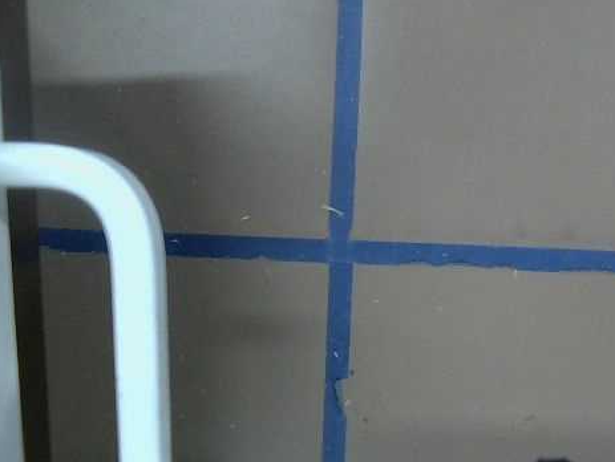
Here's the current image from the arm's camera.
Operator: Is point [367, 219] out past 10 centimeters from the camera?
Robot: Yes
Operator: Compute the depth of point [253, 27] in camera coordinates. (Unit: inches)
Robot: 9.7 inches
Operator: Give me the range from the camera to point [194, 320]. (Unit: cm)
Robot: 25.8 centimeters
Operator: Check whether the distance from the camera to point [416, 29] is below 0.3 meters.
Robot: Yes
